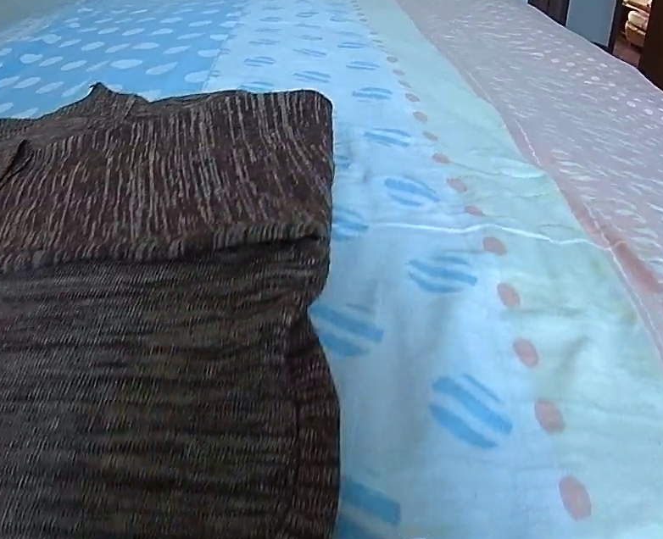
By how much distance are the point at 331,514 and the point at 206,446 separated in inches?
1.73

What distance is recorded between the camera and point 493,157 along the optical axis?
323 mm

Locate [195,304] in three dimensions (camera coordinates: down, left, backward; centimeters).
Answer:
(1.3, 5.2, -19.6)

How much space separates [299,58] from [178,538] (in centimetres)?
43.8

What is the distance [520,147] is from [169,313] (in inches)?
10.53

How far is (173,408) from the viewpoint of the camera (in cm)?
15.8

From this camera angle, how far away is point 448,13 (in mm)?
728

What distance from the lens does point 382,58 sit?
47.9 centimetres

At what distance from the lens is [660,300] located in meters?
0.223

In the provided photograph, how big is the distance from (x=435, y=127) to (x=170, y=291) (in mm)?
231

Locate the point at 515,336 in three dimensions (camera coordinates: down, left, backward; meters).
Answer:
(0.023, -0.073, -0.197)

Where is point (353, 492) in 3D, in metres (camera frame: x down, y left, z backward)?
(0.064, -0.007, -0.142)

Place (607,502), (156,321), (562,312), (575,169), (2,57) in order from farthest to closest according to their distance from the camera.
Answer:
1. (2,57)
2. (575,169)
3. (562,312)
4. (156,321)
5. (607,502)

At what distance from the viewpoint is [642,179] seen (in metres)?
0.333

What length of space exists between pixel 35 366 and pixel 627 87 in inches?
26.49

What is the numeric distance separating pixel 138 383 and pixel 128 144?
19.2cm

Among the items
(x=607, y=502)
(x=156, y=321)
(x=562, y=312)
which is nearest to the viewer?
(x=607, y=502)

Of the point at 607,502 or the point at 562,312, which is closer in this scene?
the point at 607,502

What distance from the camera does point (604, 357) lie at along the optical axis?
0.191m

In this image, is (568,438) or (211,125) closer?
(568,438)

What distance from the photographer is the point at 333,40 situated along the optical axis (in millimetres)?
528

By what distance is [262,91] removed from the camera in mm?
388

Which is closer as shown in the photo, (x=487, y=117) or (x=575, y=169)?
(x=575, y=169)
